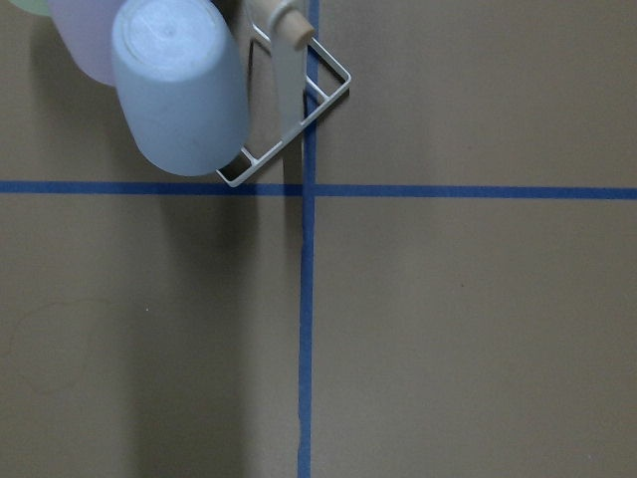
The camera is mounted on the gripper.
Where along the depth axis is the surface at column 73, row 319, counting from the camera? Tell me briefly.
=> Roughly 14.2 in from the viewpoint.
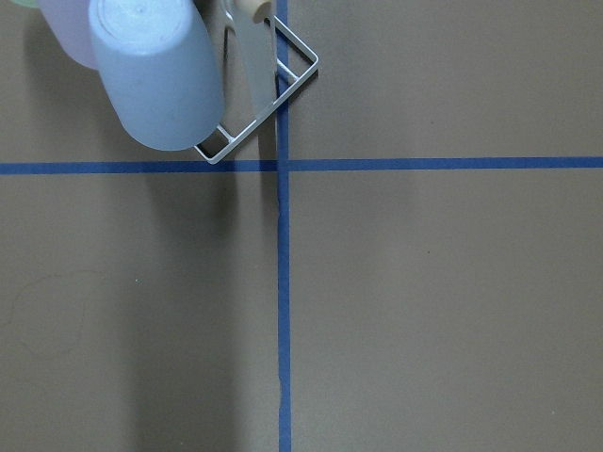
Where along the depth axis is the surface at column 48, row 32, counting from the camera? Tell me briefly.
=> Roughly 15.4 in from the viewpoint.
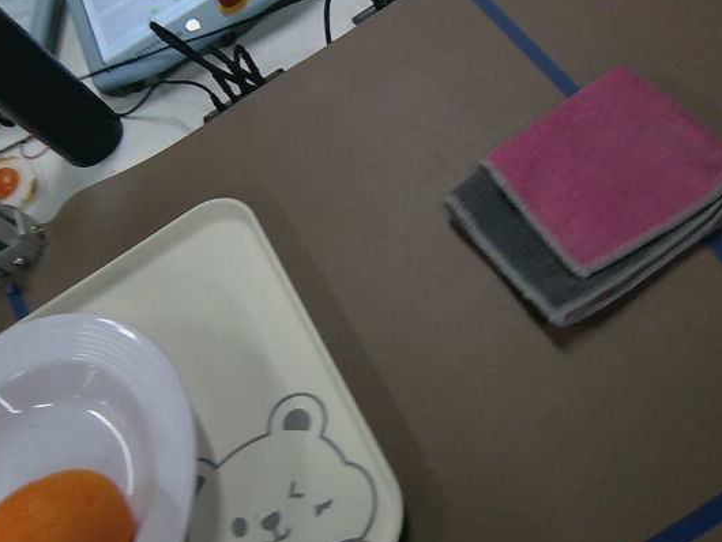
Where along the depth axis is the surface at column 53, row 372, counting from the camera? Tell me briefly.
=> Roughly 15.9 in from the viewpoint.
